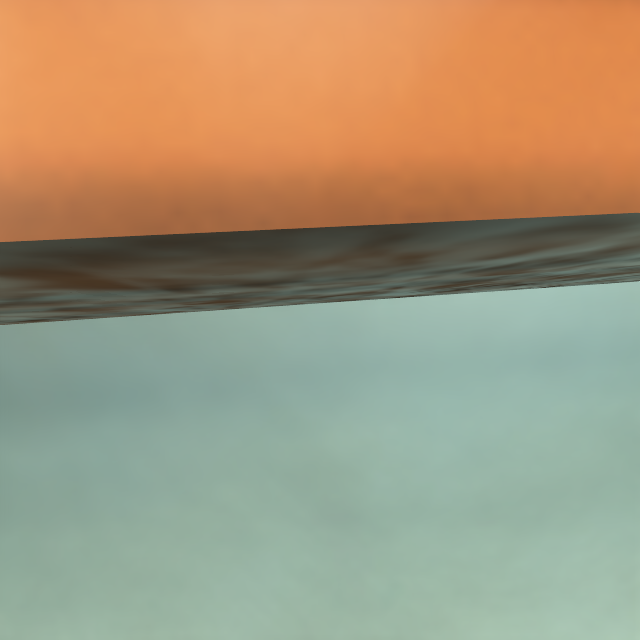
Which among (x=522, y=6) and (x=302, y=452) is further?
(x=302, y=452)

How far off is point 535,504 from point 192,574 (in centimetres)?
35.4

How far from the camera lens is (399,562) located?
13.36 inches

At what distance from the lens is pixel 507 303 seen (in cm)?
35.6

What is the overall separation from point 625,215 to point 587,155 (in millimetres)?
14

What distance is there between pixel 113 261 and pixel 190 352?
27.2 cm

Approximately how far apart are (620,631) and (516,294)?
0.380 m

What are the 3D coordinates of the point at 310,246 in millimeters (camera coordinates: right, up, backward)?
(-2, 15, -68)

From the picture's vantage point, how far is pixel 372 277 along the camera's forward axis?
125 mm

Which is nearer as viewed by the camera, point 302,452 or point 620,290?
point 302,452

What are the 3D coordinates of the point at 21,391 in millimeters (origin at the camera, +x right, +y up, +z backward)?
(-274, -66, -308)

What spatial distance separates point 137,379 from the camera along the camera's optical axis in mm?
318

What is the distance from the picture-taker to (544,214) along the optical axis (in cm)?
5.9

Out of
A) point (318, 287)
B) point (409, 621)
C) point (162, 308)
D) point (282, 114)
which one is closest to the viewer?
point (282, 114)

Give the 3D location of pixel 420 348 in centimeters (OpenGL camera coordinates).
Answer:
(10.4, -2.9, -34.6)

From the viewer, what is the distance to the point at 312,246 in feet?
0.225

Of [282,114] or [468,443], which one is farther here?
[468,443]

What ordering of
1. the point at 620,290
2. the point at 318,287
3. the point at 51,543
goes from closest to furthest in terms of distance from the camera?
the point at 318,287
the point at 51,543
the point at 620,290

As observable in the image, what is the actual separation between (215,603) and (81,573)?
0.415 feet

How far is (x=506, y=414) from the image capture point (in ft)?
1.160

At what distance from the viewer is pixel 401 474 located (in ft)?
1.120

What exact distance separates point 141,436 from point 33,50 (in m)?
0.331

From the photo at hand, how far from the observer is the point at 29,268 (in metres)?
0.069
